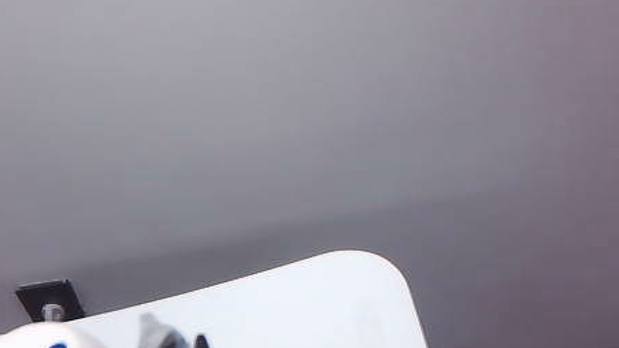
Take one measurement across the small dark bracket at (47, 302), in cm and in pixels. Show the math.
True size ≈ 9.2 cm
Opposite edges: (22, 305), (78, 299)
Apparent size = √((78 − 22)² + (305 − 299)²) = 56 px
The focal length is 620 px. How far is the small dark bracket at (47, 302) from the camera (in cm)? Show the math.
Depth = focal length × true size / apparent size = 620 × 9.2 / 56 = 101.9 cm
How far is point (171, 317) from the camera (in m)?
0.504
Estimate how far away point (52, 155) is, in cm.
85.2
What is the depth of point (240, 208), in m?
0.899
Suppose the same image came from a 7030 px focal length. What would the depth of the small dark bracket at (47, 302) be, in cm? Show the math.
Depth = focal length × true size / apparent size = 7030 × 9.2 / 56 = 1154.9 cm
